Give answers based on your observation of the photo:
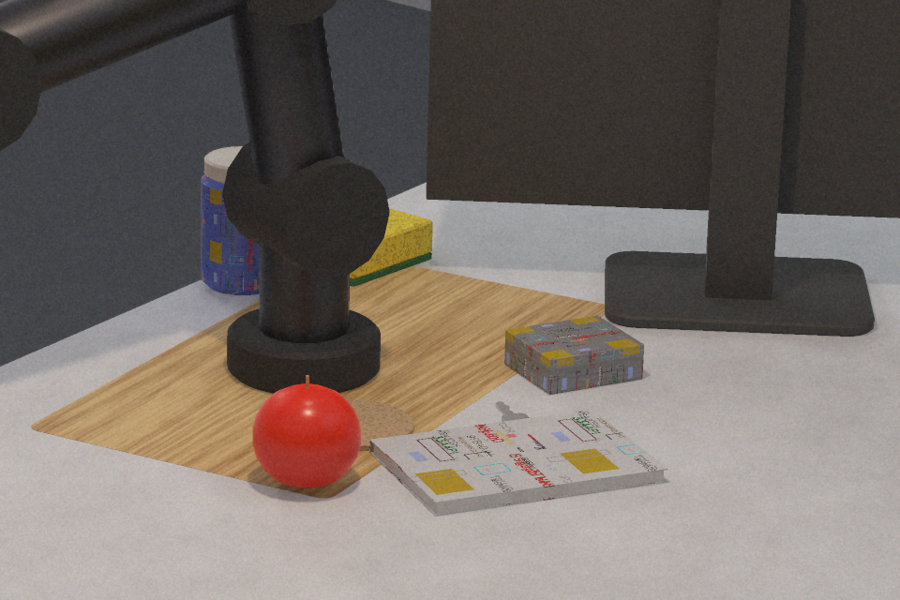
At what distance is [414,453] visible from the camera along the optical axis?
2.31m

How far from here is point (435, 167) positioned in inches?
104.10

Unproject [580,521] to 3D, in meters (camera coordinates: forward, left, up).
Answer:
(2.225, -0.091, -0.154)

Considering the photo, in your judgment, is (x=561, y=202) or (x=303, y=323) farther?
(x=561, y=202)

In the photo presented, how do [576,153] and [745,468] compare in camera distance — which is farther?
[576,153]

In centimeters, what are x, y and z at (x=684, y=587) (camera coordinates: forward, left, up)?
(212.7, -15.6, -19.1)

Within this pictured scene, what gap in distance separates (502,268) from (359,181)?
35.0 centimetres

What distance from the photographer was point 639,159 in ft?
8.64

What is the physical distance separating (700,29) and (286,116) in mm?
401

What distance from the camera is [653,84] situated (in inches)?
102.83

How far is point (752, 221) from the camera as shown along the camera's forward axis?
2.62 meters

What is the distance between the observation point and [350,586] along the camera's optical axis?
2114mm

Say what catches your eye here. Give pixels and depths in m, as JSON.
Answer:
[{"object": "book", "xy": [516, 462], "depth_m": 2.294}, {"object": "monitor", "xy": [681, 139], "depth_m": 2.626}]

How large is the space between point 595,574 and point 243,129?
431.2cm

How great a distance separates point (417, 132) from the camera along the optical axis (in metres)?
6.41

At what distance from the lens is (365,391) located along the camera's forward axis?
96.40 inches

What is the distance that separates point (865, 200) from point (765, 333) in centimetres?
14.5

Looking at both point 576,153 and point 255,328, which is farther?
point 576,153
